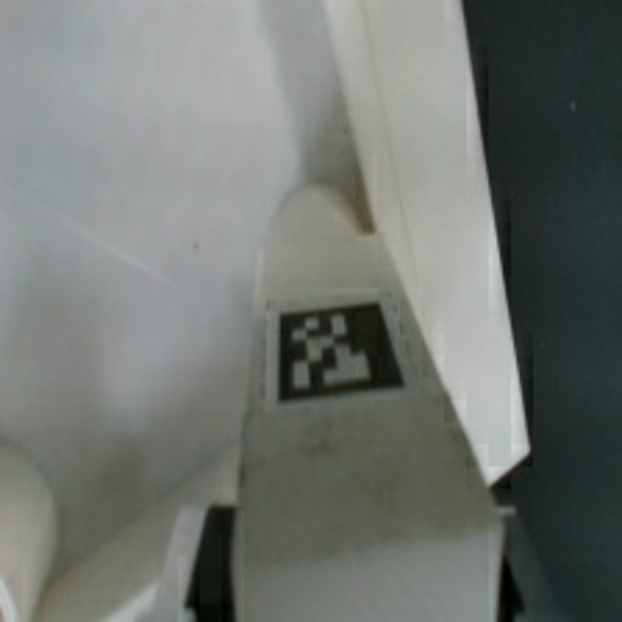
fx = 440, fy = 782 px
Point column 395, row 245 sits 11 cm from the camera.
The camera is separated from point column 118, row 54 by 12 cm.
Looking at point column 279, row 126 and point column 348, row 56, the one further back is point column 279, row 126.
